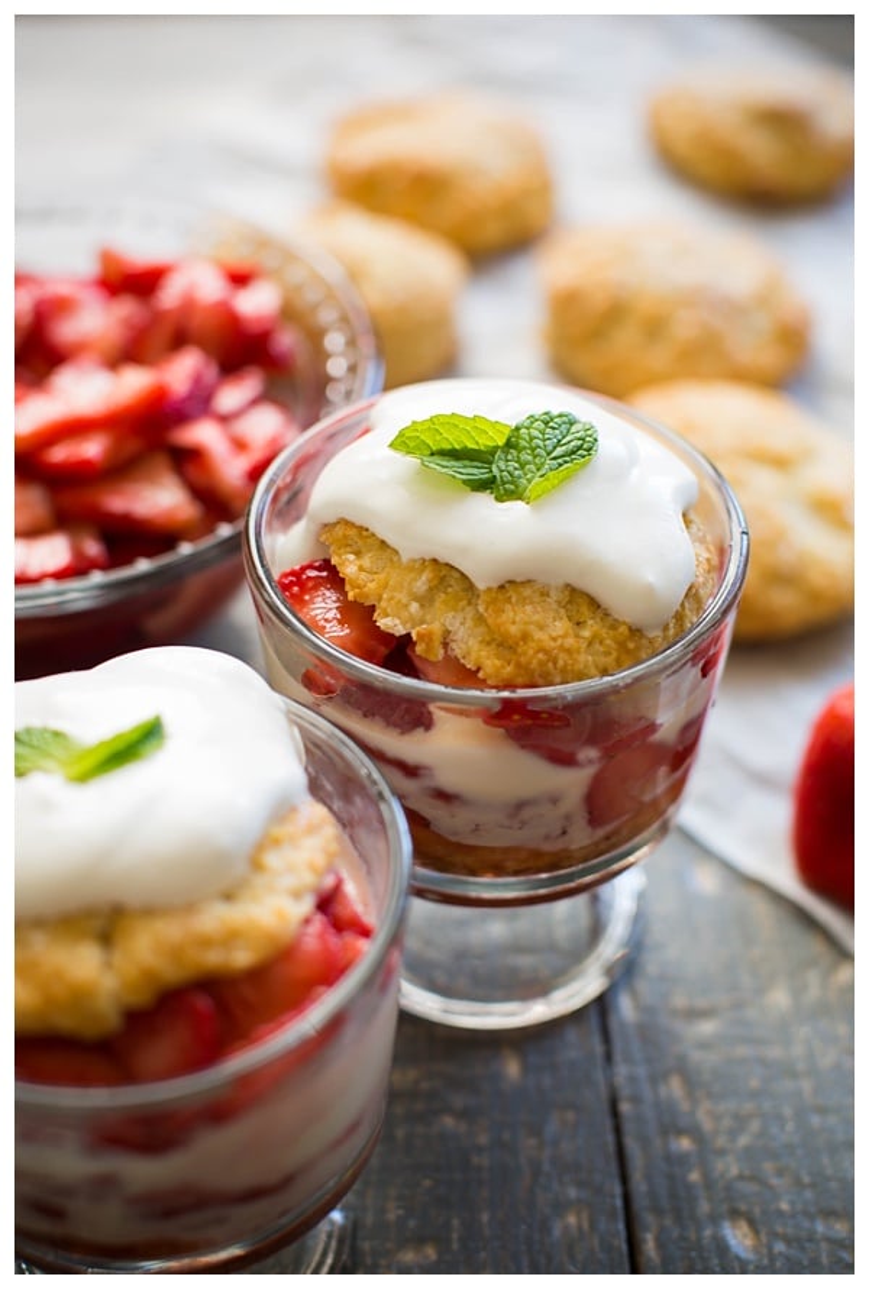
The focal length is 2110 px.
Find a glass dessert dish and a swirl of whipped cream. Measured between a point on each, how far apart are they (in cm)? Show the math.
Glass dessert dish: pixel (506, 750), depth ≈ 39.3 cm
Swirl of whipped cream: pixel (520, 536), depth ≈ 39.6 cm
Gap across the image ≈ 4.0 cm
Depth gap = 39.6 - 39.3 = 0.3 cm
Total distance = √(gap across the image² + depth gap²) = √(4.0² + 0.3²) = 4.0 cm
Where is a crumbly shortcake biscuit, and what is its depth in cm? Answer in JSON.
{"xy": [503, 613], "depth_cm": 39.8}
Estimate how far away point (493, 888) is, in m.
0.42
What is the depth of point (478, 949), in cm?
49.9
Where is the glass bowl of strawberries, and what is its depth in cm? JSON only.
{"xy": [158, 412], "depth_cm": 53.2}
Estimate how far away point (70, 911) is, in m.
0.35
